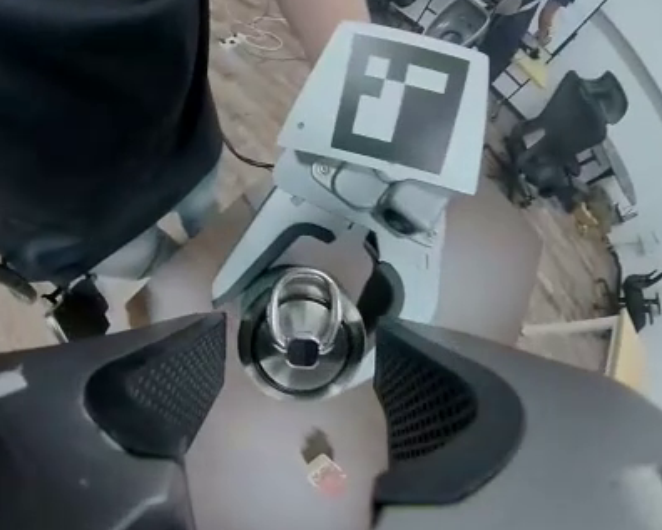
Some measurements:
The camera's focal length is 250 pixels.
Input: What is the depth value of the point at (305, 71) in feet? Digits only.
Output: 5
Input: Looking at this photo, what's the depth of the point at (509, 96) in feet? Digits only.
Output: 7
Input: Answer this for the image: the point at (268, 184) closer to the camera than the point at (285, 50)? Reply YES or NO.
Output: YES
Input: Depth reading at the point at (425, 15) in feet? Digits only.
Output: 6
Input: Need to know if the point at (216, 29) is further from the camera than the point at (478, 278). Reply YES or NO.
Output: YES
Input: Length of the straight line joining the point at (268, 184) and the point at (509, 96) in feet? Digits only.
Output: 11
